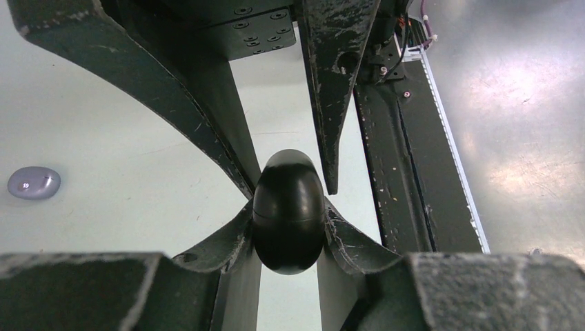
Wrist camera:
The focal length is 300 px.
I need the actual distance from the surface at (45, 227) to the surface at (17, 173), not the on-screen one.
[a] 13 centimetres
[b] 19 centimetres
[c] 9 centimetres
[c] 9 centimetres
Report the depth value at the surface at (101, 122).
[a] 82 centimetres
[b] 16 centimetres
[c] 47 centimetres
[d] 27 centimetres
[c] 47 centimetres
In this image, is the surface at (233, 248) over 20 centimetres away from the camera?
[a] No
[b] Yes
[a] No
